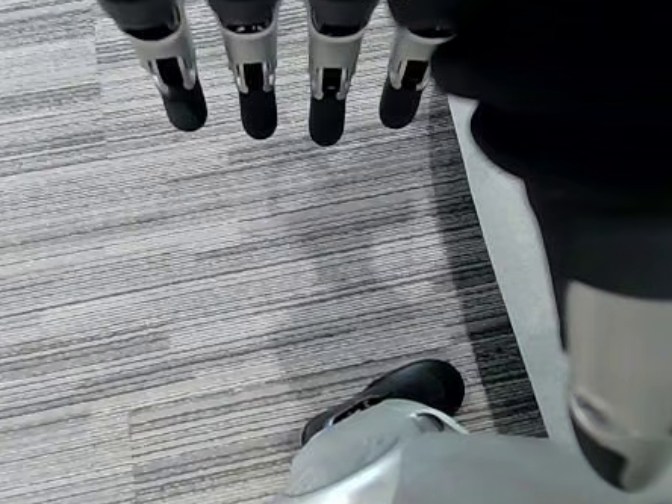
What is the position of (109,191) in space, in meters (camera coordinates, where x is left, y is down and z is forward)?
(0.296, -0.079, 0.607)

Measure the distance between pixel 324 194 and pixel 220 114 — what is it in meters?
0.184

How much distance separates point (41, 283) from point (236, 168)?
0.280 meters

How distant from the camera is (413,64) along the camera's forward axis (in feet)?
0.431

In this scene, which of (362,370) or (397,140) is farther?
(397,140)

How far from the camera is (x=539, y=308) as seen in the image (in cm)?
55.8

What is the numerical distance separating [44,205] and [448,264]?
0.525 meters

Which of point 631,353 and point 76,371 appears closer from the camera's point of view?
point 631,353

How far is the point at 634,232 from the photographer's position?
60 millimetres

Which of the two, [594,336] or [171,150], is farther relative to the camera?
[171,150]

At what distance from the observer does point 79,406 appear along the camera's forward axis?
0.547 m

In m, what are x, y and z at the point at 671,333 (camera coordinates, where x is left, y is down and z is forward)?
(-0.053, 0.013, 0.076)

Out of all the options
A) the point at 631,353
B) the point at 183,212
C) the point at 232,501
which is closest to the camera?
the point at 631,353

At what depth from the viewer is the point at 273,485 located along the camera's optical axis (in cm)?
53.5

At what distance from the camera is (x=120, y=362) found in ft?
1.836

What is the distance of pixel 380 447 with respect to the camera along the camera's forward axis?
0.845 feet

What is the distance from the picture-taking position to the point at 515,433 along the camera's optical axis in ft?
1.822

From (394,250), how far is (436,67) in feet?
1.776

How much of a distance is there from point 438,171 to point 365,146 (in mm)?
103

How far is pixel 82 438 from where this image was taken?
54.0cm

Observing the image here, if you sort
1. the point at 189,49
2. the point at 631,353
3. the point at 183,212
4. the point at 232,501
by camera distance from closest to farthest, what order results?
the point at 631,353 → the point at 189,49 → the point at 232,501 → the point at 183,212

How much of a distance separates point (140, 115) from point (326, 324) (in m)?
0.380

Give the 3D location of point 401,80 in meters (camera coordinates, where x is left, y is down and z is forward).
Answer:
(-0.021, -0.054, 0.148)
